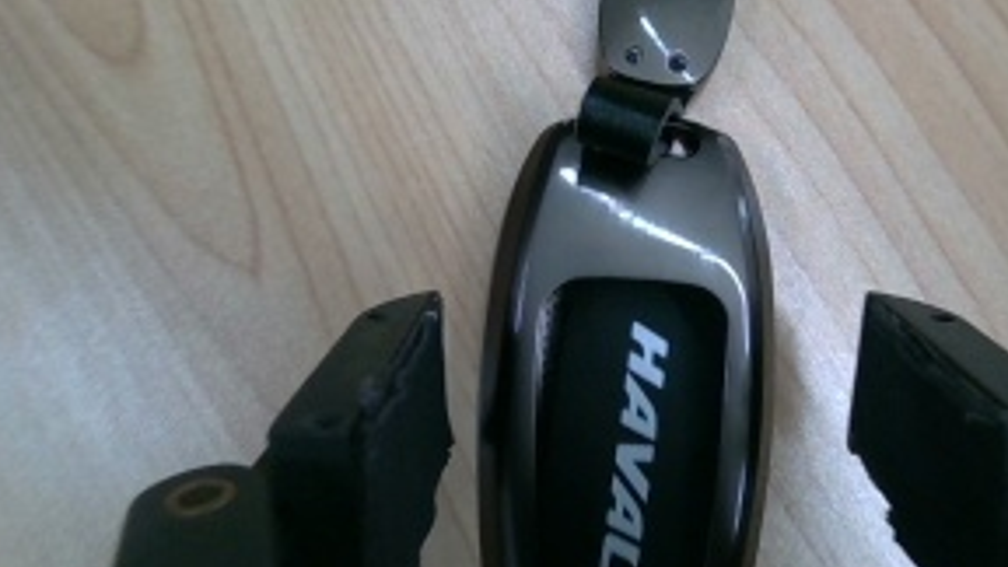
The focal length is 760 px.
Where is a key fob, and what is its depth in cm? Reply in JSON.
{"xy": [628, 390], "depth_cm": 10.6}
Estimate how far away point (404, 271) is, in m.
0.122
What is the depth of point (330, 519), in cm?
6.7
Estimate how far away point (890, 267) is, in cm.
12.4
